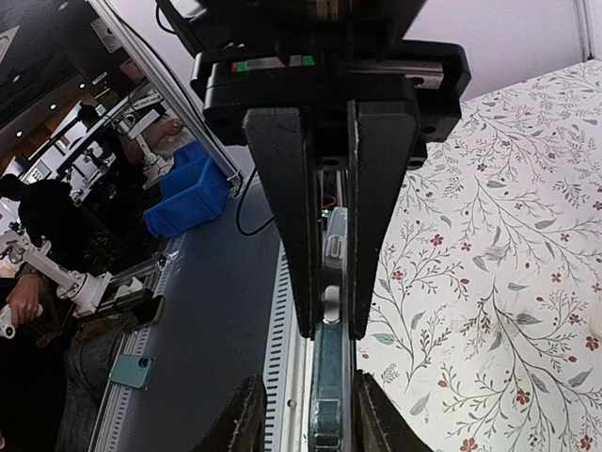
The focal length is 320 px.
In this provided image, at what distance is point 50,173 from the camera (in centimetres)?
264.8

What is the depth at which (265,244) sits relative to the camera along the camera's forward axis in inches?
24.76

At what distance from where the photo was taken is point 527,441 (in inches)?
8.07

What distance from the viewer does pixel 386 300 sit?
0.408 metres

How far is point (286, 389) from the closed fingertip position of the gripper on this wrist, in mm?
336

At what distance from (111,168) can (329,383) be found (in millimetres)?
3867

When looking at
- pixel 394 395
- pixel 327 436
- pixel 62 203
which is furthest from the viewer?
pixel 62 203

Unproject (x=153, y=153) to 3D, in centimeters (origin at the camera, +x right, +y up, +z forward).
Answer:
(-64.6, 31.0, 127.1)

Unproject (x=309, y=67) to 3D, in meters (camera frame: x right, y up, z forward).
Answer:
(0.002, 0.050, 0.095)

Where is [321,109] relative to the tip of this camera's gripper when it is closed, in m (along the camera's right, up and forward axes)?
(0.005, 0.089, 0.005)

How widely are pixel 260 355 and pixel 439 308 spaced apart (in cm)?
26.4

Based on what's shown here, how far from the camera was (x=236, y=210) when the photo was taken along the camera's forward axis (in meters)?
0.776

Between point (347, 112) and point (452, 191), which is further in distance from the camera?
point (452, 191)

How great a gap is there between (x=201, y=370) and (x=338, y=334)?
472 mm

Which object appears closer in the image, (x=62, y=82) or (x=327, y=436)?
(x=327, y=436)

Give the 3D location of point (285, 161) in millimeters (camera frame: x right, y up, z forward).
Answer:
(-5, 19, 97)

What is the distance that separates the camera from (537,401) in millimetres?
225

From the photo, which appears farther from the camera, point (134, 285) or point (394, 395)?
point (134, 285)

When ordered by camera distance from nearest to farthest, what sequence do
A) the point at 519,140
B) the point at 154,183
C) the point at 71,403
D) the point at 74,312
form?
the point at 519,140, the point at 71,403, the point at 74,312, the point at 154,183

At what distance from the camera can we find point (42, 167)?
8.537 ft

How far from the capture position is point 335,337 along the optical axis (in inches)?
3.87

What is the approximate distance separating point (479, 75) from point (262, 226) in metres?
0.619

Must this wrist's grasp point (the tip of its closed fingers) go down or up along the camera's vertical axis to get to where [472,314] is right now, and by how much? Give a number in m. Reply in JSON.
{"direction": "down", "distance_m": 0.052}

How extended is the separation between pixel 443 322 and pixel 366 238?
30.8cm

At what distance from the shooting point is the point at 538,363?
0.250 m

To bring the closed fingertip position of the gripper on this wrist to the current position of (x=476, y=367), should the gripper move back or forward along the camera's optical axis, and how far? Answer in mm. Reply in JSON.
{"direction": "forward", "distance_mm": 194}
